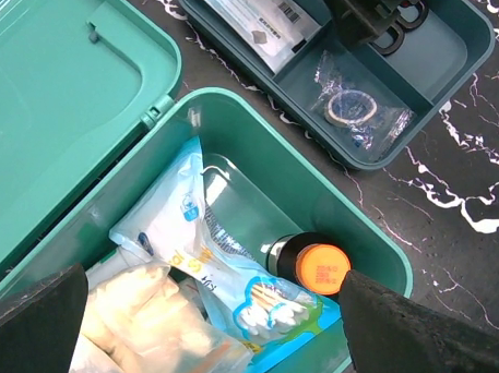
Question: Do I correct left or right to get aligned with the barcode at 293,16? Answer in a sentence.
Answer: With respect to the fingers, the barcode at 293,16 is located on the right.

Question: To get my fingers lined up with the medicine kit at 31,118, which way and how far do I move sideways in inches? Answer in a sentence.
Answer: Laterally, the medicine kit at 31,118 lies away from the gripper tips by 4.5 in left.

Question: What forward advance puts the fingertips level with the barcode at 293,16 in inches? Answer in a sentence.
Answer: The remaining forward travel before the fingers are even with the barcode at 293,16 is 10.6 in.

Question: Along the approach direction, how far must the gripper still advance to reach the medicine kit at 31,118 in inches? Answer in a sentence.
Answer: The medicine kit at 31,118 lies ahead of the gripper tips, along the gripper axis, by 5.4 in.

